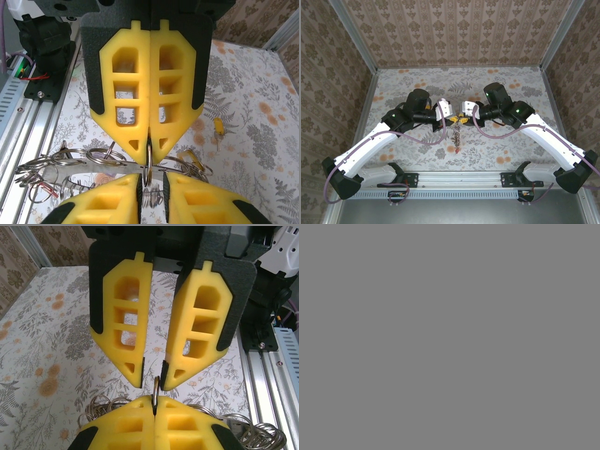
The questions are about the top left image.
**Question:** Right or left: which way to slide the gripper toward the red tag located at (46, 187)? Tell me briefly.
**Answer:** Easy: left.

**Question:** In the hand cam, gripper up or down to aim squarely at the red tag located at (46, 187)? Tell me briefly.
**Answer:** Go down to aim at the red tag located at (46, 187).

